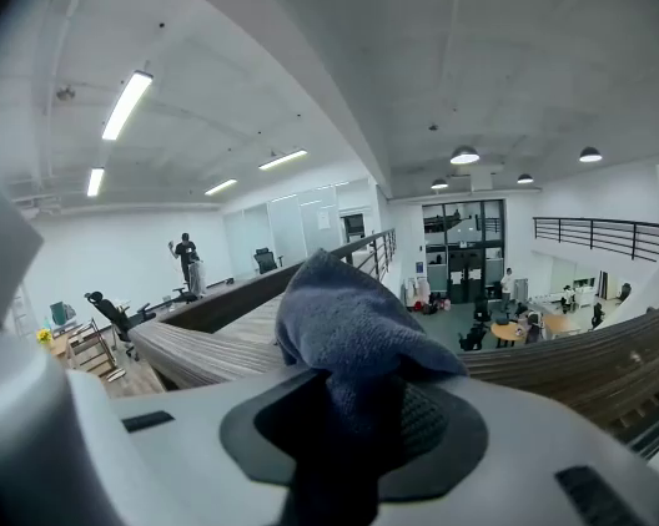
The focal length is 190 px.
The spot at <252, 105> lies at roughly 3.1 metres from the camera.
The spot at <376, 187> lies at roughly 4.7 metres from the camera.
The spot at <310, 201> lies at roughly 5.4 metres from the camera.
The spot at <295, 133> lies at roughly 4.4 metres from the camera.
The spot at <253, 114> lies at roughly 3.4 metres from the camera.
The spot at <246, 186> lies at roughly 6.1 metres from the camera.
Measured point to point, the spot at <246, 186> and the spot at <234, 145> are 1.8 metres apart.
